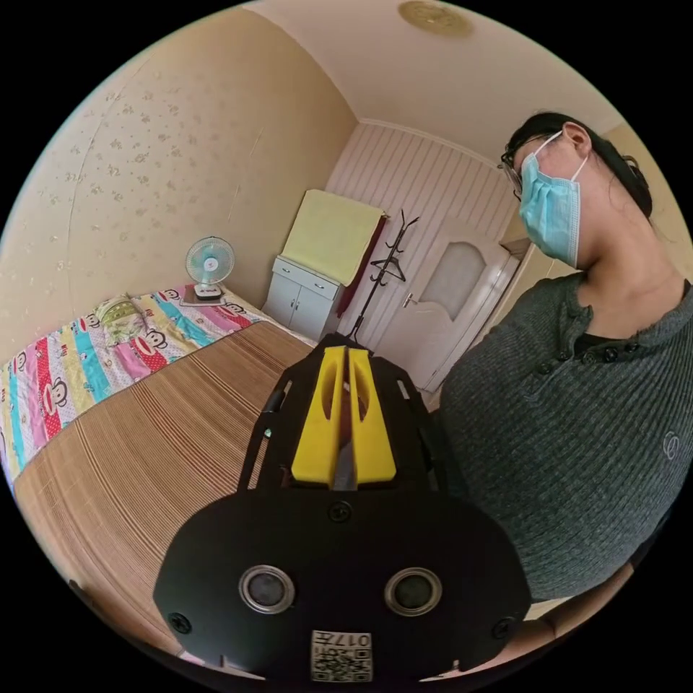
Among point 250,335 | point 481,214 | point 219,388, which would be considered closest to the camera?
point 219,388

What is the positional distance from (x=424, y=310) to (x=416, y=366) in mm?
1065

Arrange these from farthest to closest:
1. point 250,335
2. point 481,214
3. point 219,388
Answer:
point 481,214 > point 250,335 > point 219,388

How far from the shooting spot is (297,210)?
2.794m

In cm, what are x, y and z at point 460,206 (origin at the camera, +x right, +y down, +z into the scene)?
(190.0, -255.6, 265.1)

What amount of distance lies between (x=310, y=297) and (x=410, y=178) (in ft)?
9.054

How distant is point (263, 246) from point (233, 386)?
7.928ft

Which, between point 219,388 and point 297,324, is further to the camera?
point 297,324

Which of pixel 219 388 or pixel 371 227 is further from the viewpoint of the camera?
pixel 371 227

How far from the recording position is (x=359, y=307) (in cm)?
353.2

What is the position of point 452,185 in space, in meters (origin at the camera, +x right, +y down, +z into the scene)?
(1.775, -2.939, 2.532)

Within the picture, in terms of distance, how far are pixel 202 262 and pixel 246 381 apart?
4.288ft

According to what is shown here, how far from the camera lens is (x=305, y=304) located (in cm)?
315.0

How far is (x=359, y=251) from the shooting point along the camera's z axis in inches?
113.44

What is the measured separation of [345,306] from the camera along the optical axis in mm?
3414

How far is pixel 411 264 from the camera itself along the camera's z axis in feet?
10.486

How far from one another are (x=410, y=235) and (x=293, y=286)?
215.0 cm

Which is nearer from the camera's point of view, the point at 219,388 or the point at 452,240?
the point at 219,388

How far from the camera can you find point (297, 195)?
8.437 feet

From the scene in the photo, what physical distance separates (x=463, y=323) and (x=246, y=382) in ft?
11.478

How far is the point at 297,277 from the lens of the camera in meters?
3.025

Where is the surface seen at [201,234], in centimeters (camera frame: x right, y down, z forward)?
(-160.7, -127.6, 159.0)

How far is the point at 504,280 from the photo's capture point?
9.460 ft
